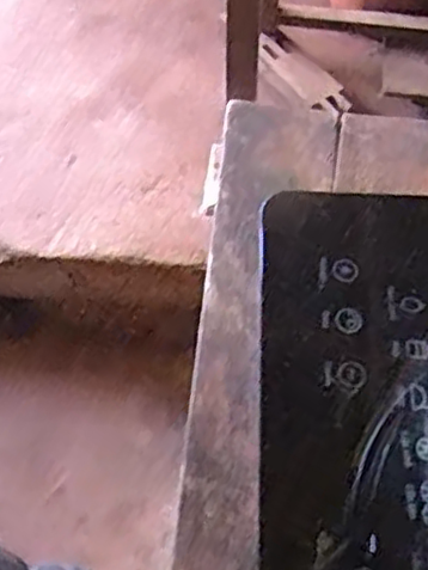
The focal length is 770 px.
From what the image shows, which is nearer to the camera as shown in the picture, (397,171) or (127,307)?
(397,171)

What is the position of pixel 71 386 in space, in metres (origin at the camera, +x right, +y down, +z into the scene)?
(-0.230, 0.161, 1.268)

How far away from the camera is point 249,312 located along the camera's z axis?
448 mm

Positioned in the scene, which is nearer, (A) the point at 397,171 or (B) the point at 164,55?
(A) the point at 397,171

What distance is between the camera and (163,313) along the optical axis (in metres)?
1.203

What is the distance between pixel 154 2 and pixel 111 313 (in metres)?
0.647

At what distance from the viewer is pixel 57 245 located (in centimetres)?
122.0

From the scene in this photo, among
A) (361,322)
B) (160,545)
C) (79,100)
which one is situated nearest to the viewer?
(361,322)

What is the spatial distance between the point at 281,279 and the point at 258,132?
5.43 inches

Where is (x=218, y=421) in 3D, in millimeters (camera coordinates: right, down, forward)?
(1, 69, 416)

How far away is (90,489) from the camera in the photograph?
1253 millimetres

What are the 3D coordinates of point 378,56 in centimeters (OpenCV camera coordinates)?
(28.5, -39.3, 131.7)

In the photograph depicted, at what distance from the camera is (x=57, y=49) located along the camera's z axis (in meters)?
1.454

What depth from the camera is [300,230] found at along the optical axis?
0.399m

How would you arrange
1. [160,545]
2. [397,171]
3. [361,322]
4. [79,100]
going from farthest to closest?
[79,100], [160,545], [397,171], [361,322]

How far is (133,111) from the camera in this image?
1.299m

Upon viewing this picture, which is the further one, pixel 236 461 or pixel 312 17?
pixel 312 17

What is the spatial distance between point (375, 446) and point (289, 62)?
1.050 meters

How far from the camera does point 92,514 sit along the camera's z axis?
1246 millimetres

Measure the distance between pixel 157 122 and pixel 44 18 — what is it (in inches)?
16.25

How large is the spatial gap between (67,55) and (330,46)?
0.504 metres

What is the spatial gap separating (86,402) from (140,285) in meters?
0.213

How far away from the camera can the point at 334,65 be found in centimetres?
134.8
